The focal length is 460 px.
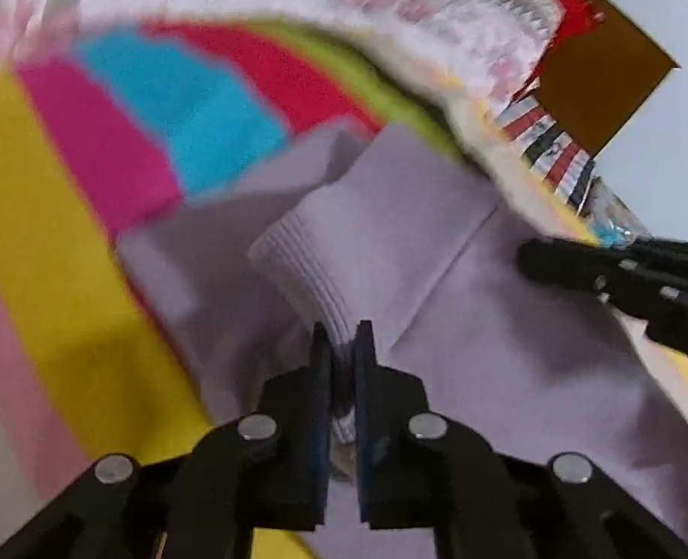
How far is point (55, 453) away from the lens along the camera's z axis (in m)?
0.12

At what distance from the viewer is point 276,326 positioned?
0.15 m

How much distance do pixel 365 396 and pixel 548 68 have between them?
156.9 centimetres

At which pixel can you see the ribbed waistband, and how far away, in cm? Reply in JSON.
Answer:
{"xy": [303, 276], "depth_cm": 13.0}

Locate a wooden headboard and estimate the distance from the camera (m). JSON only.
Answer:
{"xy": [588, 59], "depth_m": 1.241}

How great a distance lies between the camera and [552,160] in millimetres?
1143

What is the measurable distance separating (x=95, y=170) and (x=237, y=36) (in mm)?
159

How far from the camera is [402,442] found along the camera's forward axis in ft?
0.27

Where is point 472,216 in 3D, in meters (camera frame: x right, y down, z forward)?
(0.056, -0.027, 0.197)

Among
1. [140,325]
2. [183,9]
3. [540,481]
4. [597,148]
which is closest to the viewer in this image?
[540,481]

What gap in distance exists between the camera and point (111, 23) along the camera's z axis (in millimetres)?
342

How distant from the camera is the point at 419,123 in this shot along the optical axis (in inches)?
11.48

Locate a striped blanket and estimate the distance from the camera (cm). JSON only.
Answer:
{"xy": [46, 209], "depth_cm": 15.4}

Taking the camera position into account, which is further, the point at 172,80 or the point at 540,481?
the point at 172,80

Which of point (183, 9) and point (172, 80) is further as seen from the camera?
point (183, 9)

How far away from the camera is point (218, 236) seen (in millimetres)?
169

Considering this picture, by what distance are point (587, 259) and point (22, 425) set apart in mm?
218

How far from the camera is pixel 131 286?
152 millimetres

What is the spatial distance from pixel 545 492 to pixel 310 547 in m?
0.09

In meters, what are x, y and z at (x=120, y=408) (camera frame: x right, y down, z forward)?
(-0.070, 0.042, 0.131)
